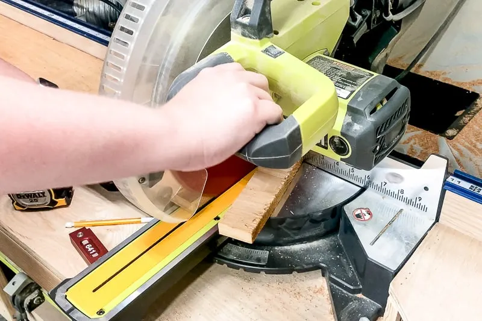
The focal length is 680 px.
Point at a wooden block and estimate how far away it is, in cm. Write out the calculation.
Position in the image: (258, 202)
Edges: (227, 236), (299, 161)
Size in pixels = sqrt((299 - 227)^2 + (236 - 161)^2) = 104 px
Physical size: about 14.1 cm
Distance from the camera = focal length * physical size / size in pixels = 680 * 14.1 / 104 = 92.2 cm
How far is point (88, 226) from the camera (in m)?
1.01
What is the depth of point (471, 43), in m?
1.21
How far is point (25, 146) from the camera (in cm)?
61.5
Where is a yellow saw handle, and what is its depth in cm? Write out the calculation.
Position in the image: (284, 85)
Edges: (223, 46), (319, 140)
Size in pixels = sqrt((319 - 223)^2 + (140 - 46)^2) = 134 px
Physical size: about 14.8 cm
Distance from the camera = focal length * physical size / size in pixels = 680 * 14.8 / 134 = 75.1 cm
